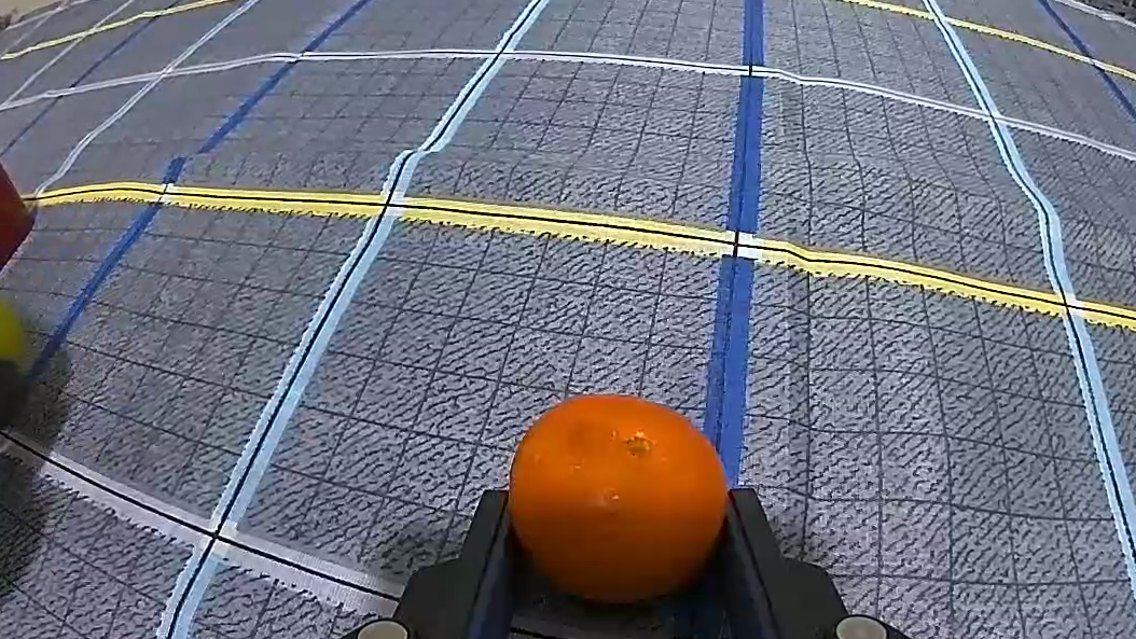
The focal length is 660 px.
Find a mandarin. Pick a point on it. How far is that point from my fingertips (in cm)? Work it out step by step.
Where the fingertips would meet: at (618, 523), depth ~ 12.9 cm
Mandarin: at (615, 483), depth ~ 10.0 cm
Ahead = object depth - fingertip depth = 10.0 - 12.9 = -2.9 cm
Right of the fingertips ~ -0.1 cm
Down from the fingertips ~ -1.5 cm
Total distance = sqrt(ahead**2 + right**2 + down**2) = sqrt((-2.9)**2 + (-0.1)**2 + (-1.5)**2) = 3.3 cm
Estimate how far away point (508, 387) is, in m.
0.149
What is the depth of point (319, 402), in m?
0.147
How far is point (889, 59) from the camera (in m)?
0.256
